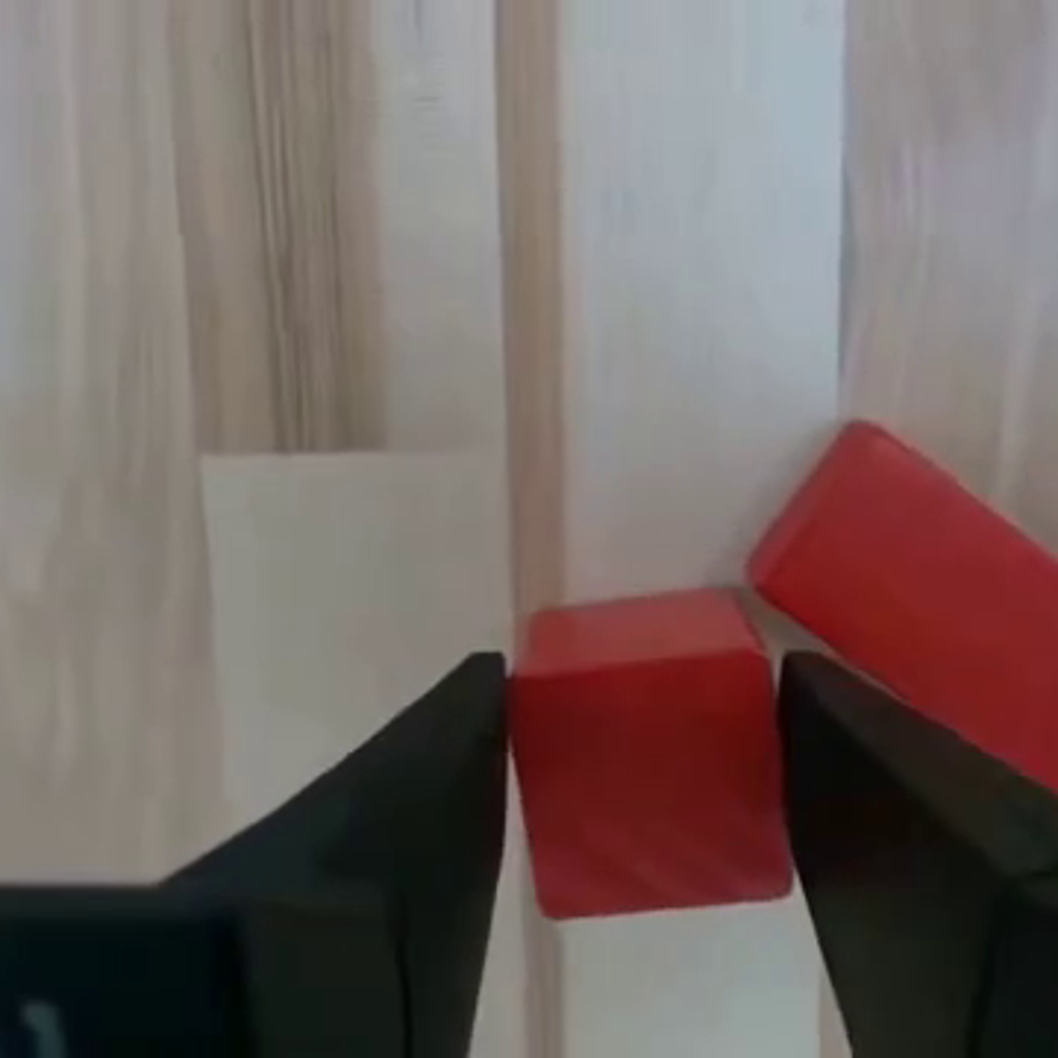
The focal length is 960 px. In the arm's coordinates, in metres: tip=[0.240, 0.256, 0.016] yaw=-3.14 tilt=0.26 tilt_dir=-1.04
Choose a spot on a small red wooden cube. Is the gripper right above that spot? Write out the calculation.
Small red wooden cube: pixel (645, 747)
Where the gripper would land: (639, 699)
Offset right in the picture ≈ 0.001 m
Offset up in the picture ≈ -0.002 m
Picture right, in the arm's axes = (cos(yaw), sin(yaw)) = (cos(-3.14), sin(-3.14)) = (-1.000, -0.002)
Picture up, in the arm's axes = (-sin(yaw), cos(yaw)) = (0.002, -1.000)
Move = offset right × picture right + offset up × picture up = 0.001 × (-1.000, -0.002) + (-0.002) × (0.002, -1.000) = (-0.001, 0.002) m
Goal = tip + move = (0.240, 0.256) + (-0.001, 0.002) = (0.239, 0.258) m
Distance to move = √((-0.001)² + 0.002²) = 0.002 m
Lined up (within 0.02 m)? 0.002 < 0.02, so yes
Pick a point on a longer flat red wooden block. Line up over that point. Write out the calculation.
Longer flat red wooden block: pixel (1053, 692)
Where the gripper would land: (639, 699)
Offset right in the picture ≈ 0.047 m
Offset up in the picture ≈ 0.001 m
Picture right, in the arm's axes = (cos(yaw), sin(yaw)) = (cos(-3.14), sin(-3.14)) = (-1.000, -0.002)
Picture up, in the arm's axes = (-sin(yaw), cos(yaw)) = (0.002, -1.000)
Move = offset right × picture right + offset up × picture up = 0.047 × (-1.000, -0.002) + 0.001 × (0.002, -1.000) = (-0.047, -0.001) m
Goal = tip + move = (0.240, 0.256) + (-0.047, -0.001) = (0.193, 0.255) m
Distance to move = √((-0.047)² + (-0.001)²) = 0.047 m
Lined up to begin with (within 0.02 m)? 0.047 ≥ 0.02, so no
